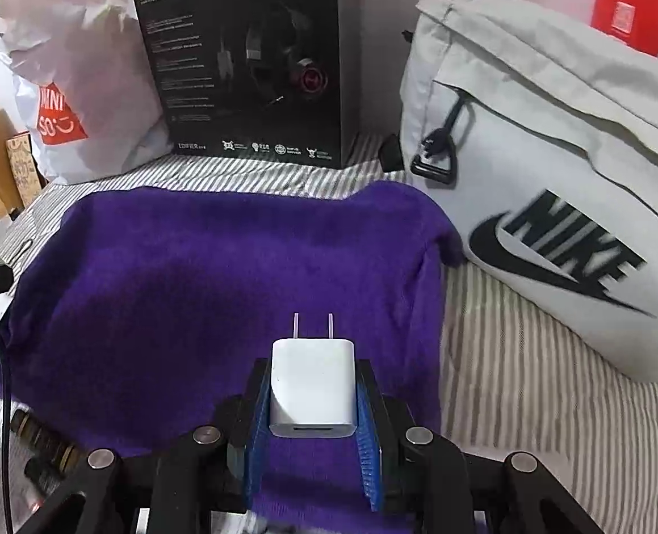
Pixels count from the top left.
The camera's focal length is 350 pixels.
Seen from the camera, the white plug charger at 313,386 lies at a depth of 0.100 m.
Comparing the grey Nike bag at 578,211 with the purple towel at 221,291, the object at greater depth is the purple towel.
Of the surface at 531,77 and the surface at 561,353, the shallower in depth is the surface at 531,77.
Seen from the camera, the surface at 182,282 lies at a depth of 0.253 m.
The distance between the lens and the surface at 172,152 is 0.395 m.
